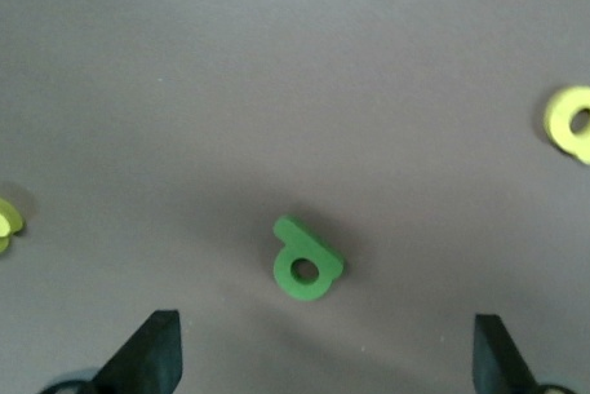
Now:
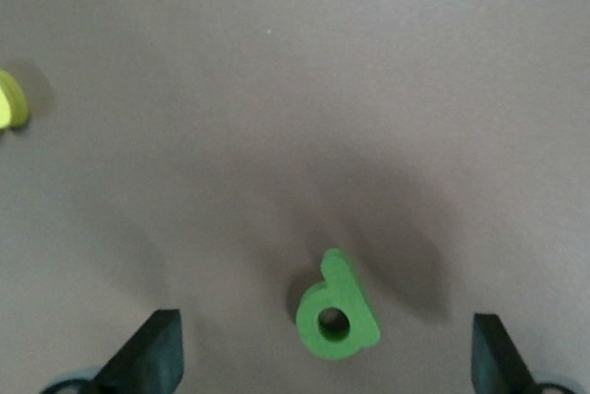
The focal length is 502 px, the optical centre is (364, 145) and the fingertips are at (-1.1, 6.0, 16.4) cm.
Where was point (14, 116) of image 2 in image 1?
[12, 224]
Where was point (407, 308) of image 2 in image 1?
[362, 238]
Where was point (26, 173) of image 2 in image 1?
[40, 262]
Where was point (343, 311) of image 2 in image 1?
[307, 258]
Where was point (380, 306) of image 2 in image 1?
[337, 243]
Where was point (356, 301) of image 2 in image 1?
[314, 247]
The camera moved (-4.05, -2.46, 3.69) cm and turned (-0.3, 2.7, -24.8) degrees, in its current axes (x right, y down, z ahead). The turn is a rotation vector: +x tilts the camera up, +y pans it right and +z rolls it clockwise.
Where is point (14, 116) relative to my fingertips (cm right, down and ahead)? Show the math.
In image 1: (12, 224)
Lens distortion: small
Corrected for the turn = (12, 224) rotated by (0.3, -2.7, 24.8) degrees = (-24, 59)
Parallax in y = 59 − 116 = -57 px
Pixels from centre = 59 − 145 = -86 px
Depth = (focal length × move down − pixels from centre × move ahead) / parallax = (502 × (-2.46) − (-86) × 3.69) / (-57) = (-1234.92 − (-317.34)) / (-57) = -917.58 / (-57) = 16.1 cm
Right of the camera = (x − centre x) × depth / focal length = (14 − 364) × 16.1 / 502 = -11.2 cm
Down from the camera = (y − centre y) × depth / focal length = (116 − 145) × 16.1 / 502 = -0.9 cm
From the fingertips = (right, down, depth) − fingertips = (-11.2, -0.9, 16.1) − (-1.1, 6.0, 16.4) = (-10.1, -6.9, -0.3) cm
Between the fingers? no
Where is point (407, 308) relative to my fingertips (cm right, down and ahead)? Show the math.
In image 1: (362, 238)
Lens distortion: small
Corrected for the turn = (362, 238) rotated by (0.3, -2.7, 24.8) degrees = (301, 221)
Parallax in x = 301 − 407 = -106 px
Pixels from centre = 301 − 364 = -63 px
Depth = (focal length × move right − pixels from centre × move ahead) / parallax = (502 × (-4.05) − (-63) × 3.69) / (-106) = (-2033.1 − (-232.47)) / (-106) = -1800.63 / (-106) = 17.0 cm
Right of the camera = (x − centre x) × depth / focal length = (407 − 364) × 17.0 / 502 = 1.5 cm
Down from the camera = (y − centre y) × depth / focal length = (308 − 145) × 17.0 / 502 = 5.5 cm
From the fingertips = (right, down, depth) − fingertips = (1.5, 5.5, 17.0) − (-1.1, 6.0, 16.4) = (2.6, -0.5, 0.6) cm
Between the fingers? maybe
